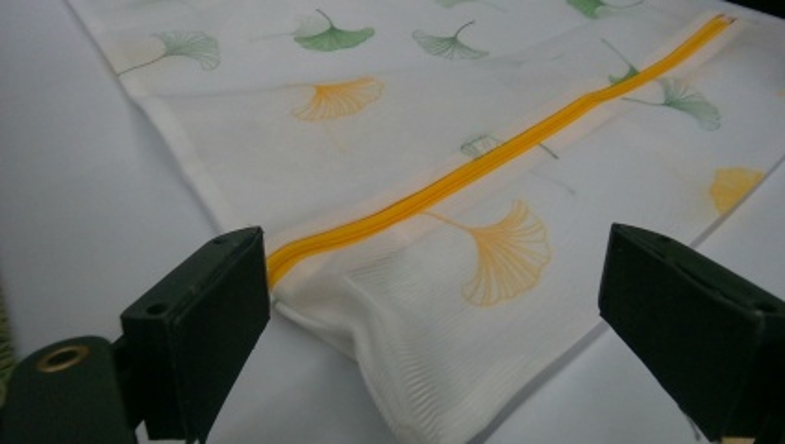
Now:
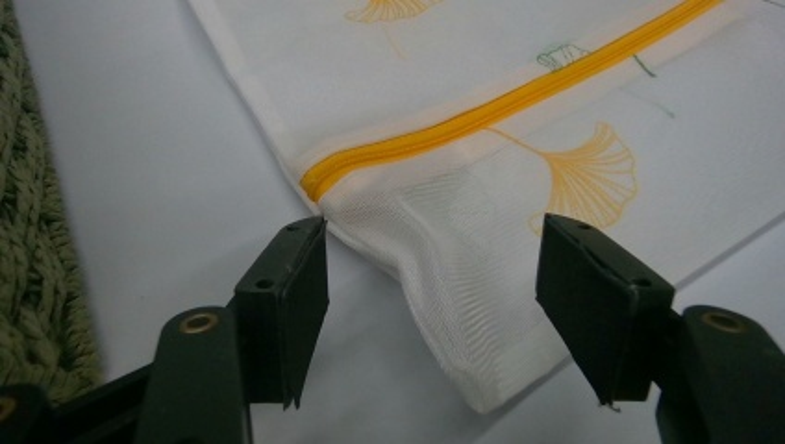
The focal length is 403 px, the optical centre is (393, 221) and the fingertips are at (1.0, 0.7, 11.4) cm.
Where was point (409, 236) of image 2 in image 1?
[357, 311]
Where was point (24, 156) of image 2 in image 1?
out of view
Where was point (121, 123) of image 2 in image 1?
[75, 235]
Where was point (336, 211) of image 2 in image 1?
[289, 296]
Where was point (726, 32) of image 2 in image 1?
[613, 123]
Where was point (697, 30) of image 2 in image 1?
[591, 122]
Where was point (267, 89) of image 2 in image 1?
[222, 192]
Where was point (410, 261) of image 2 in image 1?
[359, 332]
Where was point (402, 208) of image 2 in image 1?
[350, 287]
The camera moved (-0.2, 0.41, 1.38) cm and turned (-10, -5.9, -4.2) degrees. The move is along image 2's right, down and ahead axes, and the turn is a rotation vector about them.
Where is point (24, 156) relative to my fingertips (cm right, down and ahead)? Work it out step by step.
Match in image 1: out of view, so can't triangulate
Depth by eye ~ 12.5 cm
Right of the camera = (x - centre x) * depth / focal length = (24 - 393) * 12.5 / 403 = -11.4 cm
Down from the camera = (y - centre y) * depth / focal length = (156 - 221) * 12.5 / 403 = -2.0 cm
From the fingertips = (right, down, depth) - fingertips = (-11.4, -2.0, 12.5) - (1.0, 0.7, 11.4) = (-12.4, -2.7, 1.1) cm
Is that point where the fingertips would close? no
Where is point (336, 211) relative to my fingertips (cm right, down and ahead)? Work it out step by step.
Match in image 1: (289, 296)
Lens distortion: small
Corrected for the turn = (289, 296) rotated by (10, 5.9, 4.2) degrees = (331, 218)
Disparity in y = 218 - 211 = 7 px, too small to triangulate
Depth by eye ~ 11.7 cm
Right of the camera = (x - centre x) * depth / focal length = (336 - 393) * 11.7 / 403 = -1.7 cm
Down from the camera = (y - centre y) * depth / focal length = (211 - 221) * 11.7 / 403 = -0.3 cm
From the fingertips = (right, down, depth) - fingertips = (-1.7, -0.3, 11.7) - (1.0, 0.7, 11.4) = (-2.7, -1.0, 0.3) cm
Is that point where the fingertips would close? maybe
